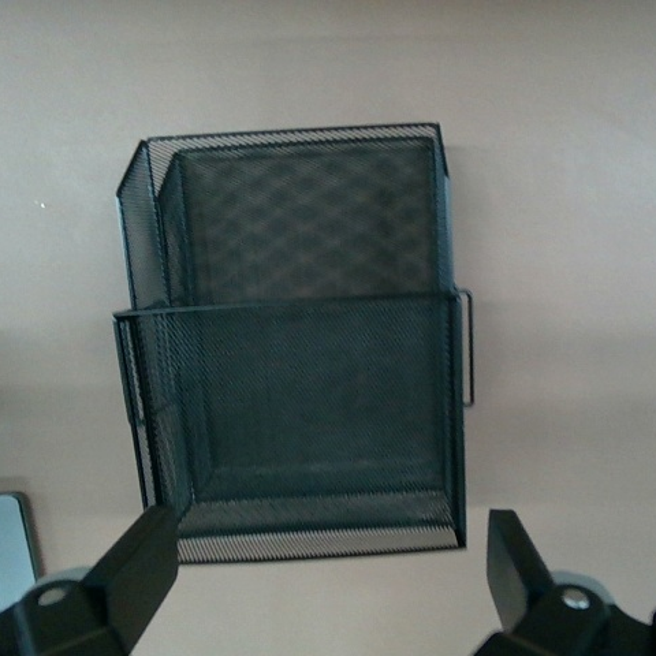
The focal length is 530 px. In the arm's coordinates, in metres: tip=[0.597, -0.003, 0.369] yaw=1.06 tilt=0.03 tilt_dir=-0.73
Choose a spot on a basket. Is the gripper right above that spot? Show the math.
Basket: pixel (302, 343)
Going straight down, the gripper lands at: (360, 338)
Offset right in the image ~ -0.057 m
Offset up in the image ~ -0.004 m
Image right, in the arm's axes = (cos(yaw), sin(yaw)) = (cos(1.06), sin(1.06)) = (0.489, 0.872)
Image up, in the arm's axes = (-sin(yaw), cos(yaw)) = (-0.872, 0.489)
Move = offset right * image right + offset up * image up = -0.057 * (0.489, 0.872) + (-0.004) * (-0.872, 0.489) = (-0.024, -0.052) m
Target = tip + move = (0.597, -0.003) + (-0.024, -0.052) = (0.573, -0.055) m
Distance to move = sqrt((-0.024)**2 + (-0.052)**2) = 0.057 m
Lined up (within 0.02 m)? 0.057 >= 0.02, so no
